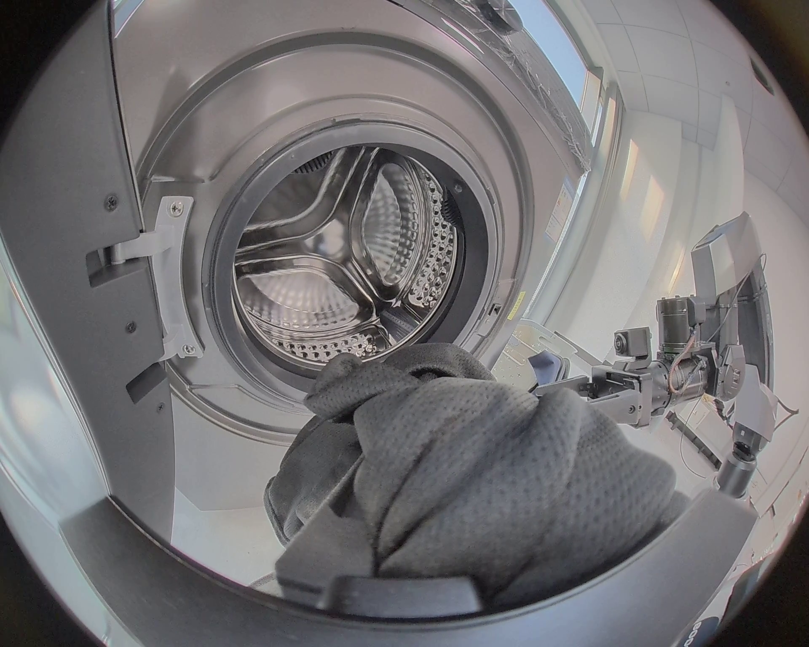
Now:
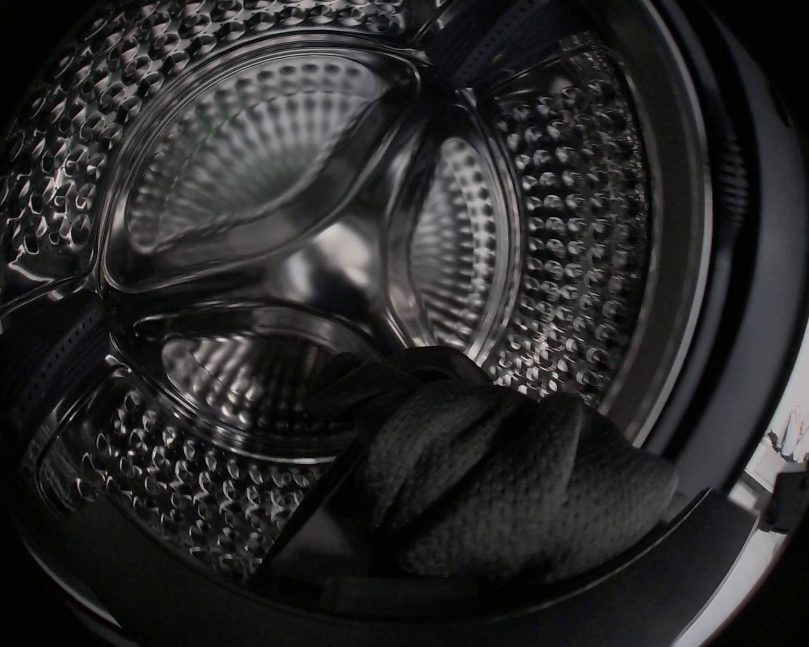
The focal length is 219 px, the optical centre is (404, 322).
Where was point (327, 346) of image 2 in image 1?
[325, 277]
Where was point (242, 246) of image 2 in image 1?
[288, 232]
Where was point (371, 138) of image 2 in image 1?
[341, 178]
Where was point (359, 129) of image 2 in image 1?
[335, 173]
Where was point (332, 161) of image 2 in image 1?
[324, 193]
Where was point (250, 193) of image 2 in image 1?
[289, 208]
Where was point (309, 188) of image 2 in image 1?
[316, 206]
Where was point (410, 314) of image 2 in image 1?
[363, 258]
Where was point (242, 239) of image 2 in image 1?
[288, 229]
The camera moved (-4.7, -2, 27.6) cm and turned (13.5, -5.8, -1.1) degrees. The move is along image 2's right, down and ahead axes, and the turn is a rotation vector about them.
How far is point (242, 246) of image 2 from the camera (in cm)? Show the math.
In image 1: (288, 232)
Lens distortion: too large to triangulate
Depth ~ 14.9 cm
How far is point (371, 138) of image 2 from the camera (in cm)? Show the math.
In image 1: (341, 178)
Lens distortion: too large to triangulate
Depth ~ 16.1 cm
